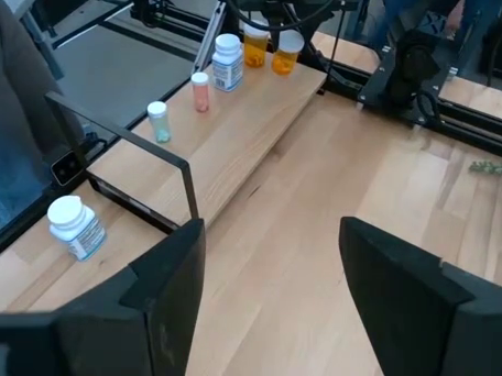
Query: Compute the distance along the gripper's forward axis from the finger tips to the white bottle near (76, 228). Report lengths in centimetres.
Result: 27.6 centimetres or so.
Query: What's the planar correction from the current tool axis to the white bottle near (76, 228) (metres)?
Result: Move the gripper 0.213 metres left and 0.152 metres down.
